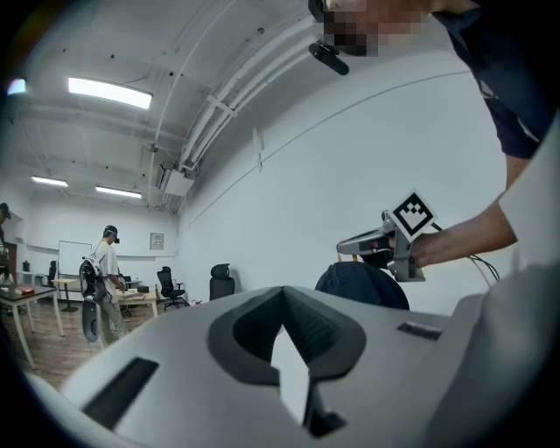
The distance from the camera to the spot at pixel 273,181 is 45.6 in.
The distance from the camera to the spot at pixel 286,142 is 43.2 in.
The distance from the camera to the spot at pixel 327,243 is 31.5 in.
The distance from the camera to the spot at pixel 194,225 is 100.1 in.
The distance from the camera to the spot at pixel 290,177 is 40.8 in.
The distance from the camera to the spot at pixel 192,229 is 104.0 in.
